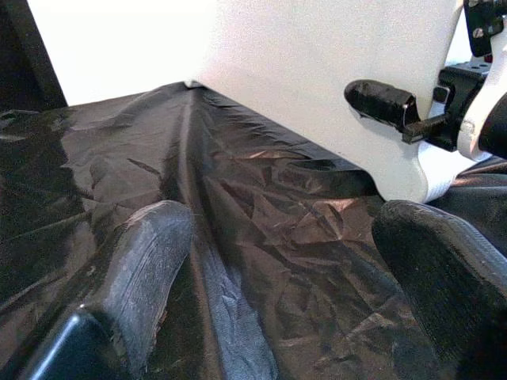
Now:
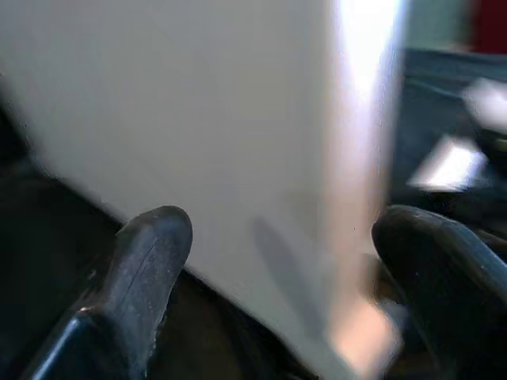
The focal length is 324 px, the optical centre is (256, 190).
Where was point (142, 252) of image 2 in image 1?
on the gripper
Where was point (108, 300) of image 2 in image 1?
on the gripper
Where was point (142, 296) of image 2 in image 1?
on the gripper
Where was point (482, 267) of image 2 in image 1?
on the gripper
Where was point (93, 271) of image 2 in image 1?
on the gripper
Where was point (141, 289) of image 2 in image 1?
on the gripper
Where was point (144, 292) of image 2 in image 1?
on the gripper
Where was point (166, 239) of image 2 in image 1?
on the gripper
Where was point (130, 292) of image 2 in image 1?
on the gripper
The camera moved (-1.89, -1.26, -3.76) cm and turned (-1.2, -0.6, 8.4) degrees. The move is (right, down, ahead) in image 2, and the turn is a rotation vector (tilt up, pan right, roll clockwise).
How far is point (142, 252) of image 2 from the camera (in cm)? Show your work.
Match in image 1: it moves with the camera, so can't triangulate
Depth by eye ≈ 7.0 cm
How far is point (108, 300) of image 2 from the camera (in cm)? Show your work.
Match in image 1: it moves with the camera, so can't triangulate
Depth by eye ≈ 5.8 cm
